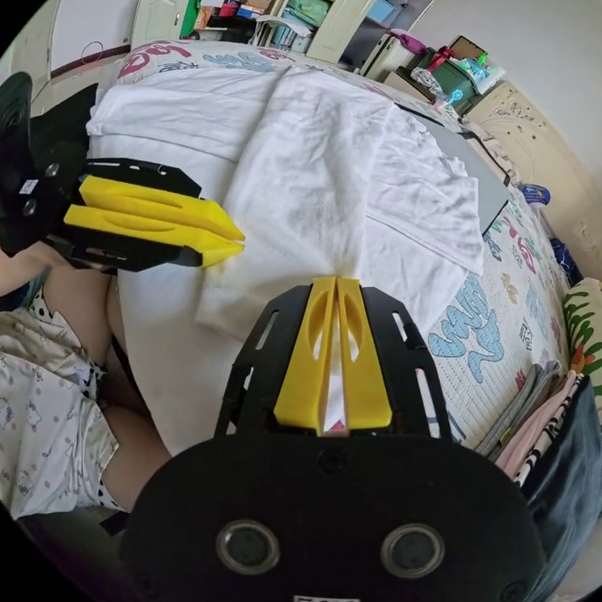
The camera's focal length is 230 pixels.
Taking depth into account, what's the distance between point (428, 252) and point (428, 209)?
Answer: around 0.101 m
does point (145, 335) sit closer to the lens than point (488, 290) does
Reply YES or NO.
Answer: YES
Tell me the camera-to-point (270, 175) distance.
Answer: around 0.263 m
